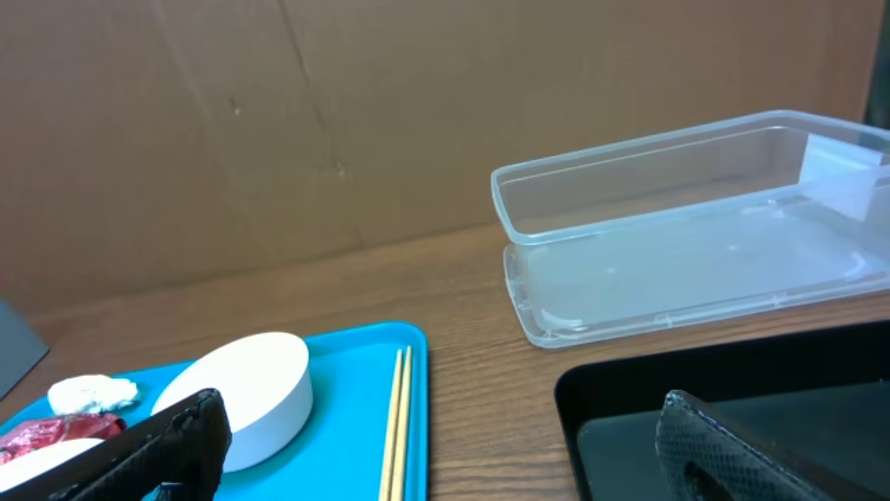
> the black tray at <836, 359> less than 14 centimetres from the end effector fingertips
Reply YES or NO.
NO.
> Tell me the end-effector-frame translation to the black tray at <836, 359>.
Right by 24.7 centimetres; down by 10.8 centimetres; forward by 15.6 centimetres.
